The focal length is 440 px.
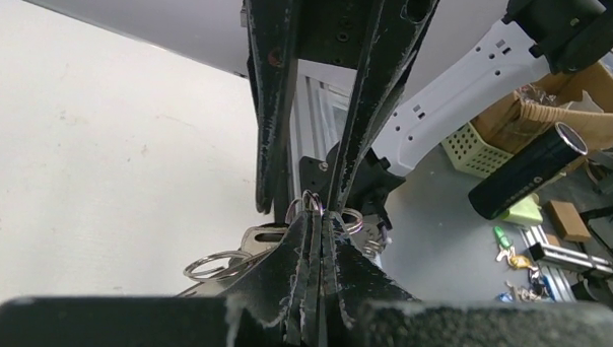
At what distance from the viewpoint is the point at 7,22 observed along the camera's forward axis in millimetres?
549

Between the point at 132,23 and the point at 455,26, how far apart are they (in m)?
0.529

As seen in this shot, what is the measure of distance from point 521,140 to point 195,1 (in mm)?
605

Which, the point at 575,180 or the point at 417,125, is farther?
the point at 575,180

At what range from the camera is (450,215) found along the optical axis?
762 mm

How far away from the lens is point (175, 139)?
566 millimetres

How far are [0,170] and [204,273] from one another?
0.220m

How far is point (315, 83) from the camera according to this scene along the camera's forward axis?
0.799m

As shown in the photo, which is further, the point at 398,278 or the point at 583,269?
the point at 583,269

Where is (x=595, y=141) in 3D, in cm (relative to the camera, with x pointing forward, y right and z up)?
(81.5, 55.5, 6.1)

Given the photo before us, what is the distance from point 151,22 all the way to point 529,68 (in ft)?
1.746

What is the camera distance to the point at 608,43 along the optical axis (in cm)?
39.0

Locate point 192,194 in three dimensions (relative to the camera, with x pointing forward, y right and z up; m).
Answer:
(0.527, -0.134, -0.024)

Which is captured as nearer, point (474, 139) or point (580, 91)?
point (474, 139)

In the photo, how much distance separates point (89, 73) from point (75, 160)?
0.143 m

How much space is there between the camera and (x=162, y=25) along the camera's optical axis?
2.226ft

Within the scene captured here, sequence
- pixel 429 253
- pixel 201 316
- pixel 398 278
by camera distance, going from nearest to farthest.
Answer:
pixel 201 316
pixel 398 278
pixel 429 253

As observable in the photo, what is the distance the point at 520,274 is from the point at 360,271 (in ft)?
2.553

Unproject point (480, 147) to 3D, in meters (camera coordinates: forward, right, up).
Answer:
(0.796, 0.321, 0.048)

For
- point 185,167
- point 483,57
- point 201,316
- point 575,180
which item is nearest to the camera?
point 201,316

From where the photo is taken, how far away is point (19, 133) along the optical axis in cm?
46.8

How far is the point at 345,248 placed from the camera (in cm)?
10.5

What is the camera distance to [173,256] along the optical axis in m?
0.467
